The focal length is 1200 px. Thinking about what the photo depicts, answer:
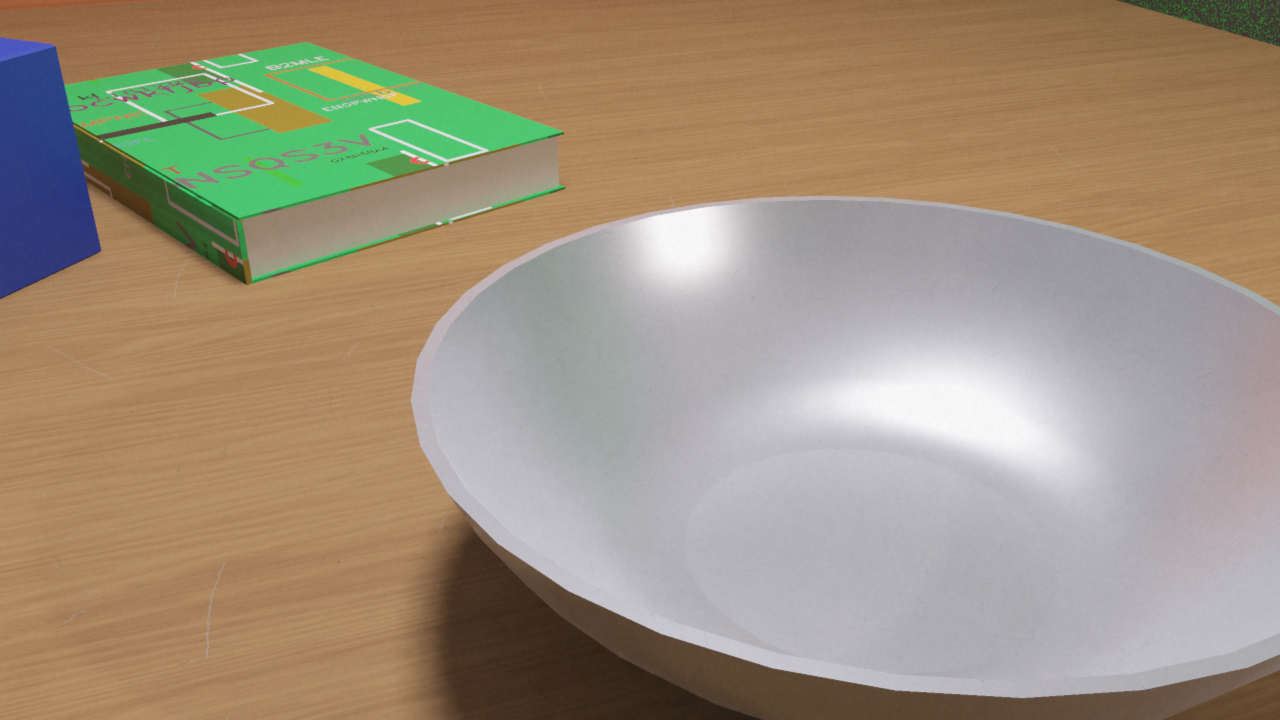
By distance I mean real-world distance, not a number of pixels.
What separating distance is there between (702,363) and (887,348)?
4.8 cm

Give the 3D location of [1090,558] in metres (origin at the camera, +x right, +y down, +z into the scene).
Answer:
(0.094, 0.041, 0.250)

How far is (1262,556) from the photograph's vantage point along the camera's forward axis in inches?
8.69

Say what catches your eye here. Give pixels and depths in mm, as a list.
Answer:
- book [301,155]: 424 mm

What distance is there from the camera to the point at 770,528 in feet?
0.85

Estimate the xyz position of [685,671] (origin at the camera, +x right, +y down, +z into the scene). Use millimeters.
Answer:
(6, 44, 171)

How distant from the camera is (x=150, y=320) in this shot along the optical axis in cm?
35.8

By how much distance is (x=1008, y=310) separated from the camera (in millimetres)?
299

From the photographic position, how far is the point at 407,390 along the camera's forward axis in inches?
12.66

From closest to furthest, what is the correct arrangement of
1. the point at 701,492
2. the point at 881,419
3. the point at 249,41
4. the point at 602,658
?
the point at 602,658 → the point at 701,492 → the point at 881,419 → the point at 249,41

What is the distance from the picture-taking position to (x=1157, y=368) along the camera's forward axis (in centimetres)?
27.3

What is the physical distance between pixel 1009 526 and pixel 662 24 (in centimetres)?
51.1

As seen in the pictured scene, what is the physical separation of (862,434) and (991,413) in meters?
0.03

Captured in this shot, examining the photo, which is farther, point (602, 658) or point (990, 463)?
point (990, 463)

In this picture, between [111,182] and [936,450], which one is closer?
[936,450]

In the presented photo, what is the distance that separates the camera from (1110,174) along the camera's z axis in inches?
18.76

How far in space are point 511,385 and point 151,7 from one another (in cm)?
60.4

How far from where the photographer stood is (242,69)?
0.53 m
